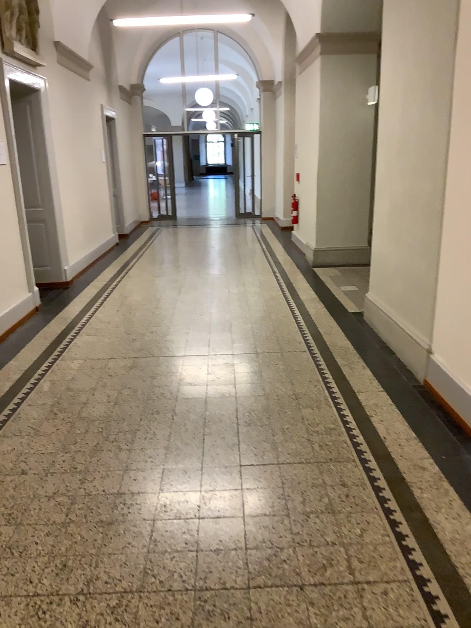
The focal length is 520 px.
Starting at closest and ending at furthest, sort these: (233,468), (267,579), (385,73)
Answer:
(267,579)
(233,468)
(385,73)

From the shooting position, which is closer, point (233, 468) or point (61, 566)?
point (61, 566)

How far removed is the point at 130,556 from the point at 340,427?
146cm

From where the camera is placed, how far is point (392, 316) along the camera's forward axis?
170 inches

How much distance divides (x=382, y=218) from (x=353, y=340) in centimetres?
108

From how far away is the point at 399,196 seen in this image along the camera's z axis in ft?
13.3

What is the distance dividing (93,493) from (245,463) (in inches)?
30.5

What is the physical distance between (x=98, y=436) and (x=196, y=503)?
2.87 feet

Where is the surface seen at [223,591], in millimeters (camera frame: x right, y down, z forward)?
(-42, 1054, 1943)

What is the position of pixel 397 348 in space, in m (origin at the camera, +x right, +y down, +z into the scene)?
(1.28, 0.32, 4.12)

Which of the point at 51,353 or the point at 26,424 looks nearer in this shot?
the point at 26,424

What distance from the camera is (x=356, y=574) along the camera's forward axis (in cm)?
200

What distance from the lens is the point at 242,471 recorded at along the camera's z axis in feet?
8.80

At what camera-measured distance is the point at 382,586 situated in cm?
194

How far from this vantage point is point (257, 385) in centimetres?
369

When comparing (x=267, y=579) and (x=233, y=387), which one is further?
(x=233, y=387)

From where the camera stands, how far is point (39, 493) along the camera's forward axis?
2.54 m

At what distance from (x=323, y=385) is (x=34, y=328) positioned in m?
2.82

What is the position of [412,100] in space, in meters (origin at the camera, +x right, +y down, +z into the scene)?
(1.28, -1.49, 3.77)

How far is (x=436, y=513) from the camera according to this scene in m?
2.31

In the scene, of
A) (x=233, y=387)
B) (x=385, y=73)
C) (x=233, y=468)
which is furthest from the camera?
(x=385, y=73)

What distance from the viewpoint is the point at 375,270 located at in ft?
15.4

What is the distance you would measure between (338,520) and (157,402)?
1542 mm
